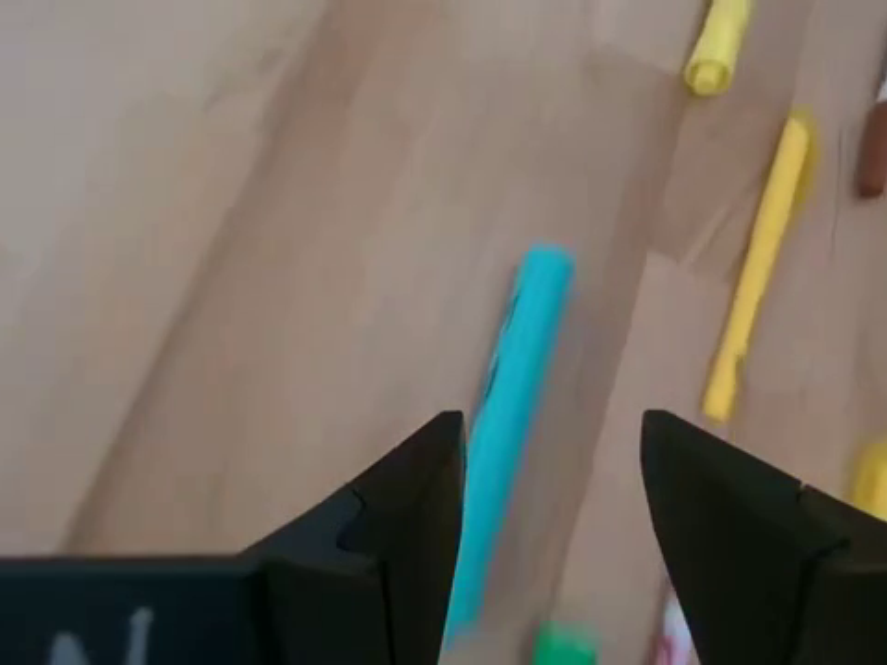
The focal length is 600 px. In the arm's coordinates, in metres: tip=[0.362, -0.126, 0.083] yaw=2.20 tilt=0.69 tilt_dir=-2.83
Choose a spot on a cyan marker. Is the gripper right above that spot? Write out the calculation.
Cyan marker: at (509, 425)
Going straight down, the gripper lands at: (475, 473)
Offset right in the picture ≈ 0.010 m
Offset up in the picture ≈ 0.015 m
Picture right, in the arm's axes = (cos(yaw), sin(yaw)) = (cos(2.20), sin(2.20)) = (-0.589, 0.808)
Picture up, in the arm's axes = (-sin(yaw), cos(yaw)) = (-0.808, -0.589)
Move = offset right × picture right + offset up × picture up = 0.010 × (-0.589, 0.808) + 0.015 × (-0.808, -0.589) = (-0.018, -0.001) m
New position = tip + move = (0.362, -0.126) + (-0.018, -0.001) = (0.344, -0.127) m
Length of the move = √((-0.018)² + (-0.001)²) = 0.018 m
Lined up (within 0.02 m)? 0.018 < 0.02, so yes
